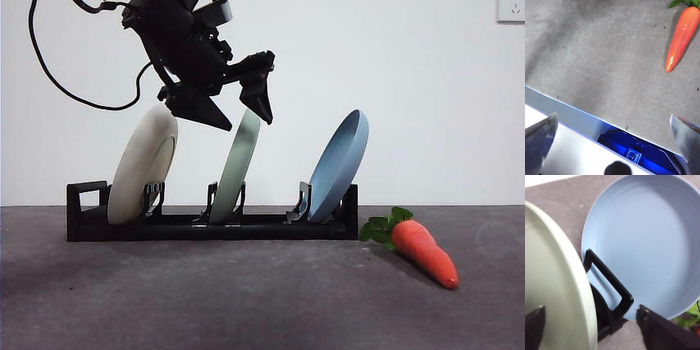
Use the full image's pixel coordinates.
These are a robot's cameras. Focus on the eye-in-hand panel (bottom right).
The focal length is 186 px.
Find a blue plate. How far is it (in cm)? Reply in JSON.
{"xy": [650, 242], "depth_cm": 26.8}
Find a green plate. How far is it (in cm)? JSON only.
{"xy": [541, 281], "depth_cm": 21.8}
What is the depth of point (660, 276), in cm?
26.0
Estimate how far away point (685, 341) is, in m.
0.08
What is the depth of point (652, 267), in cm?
26.8
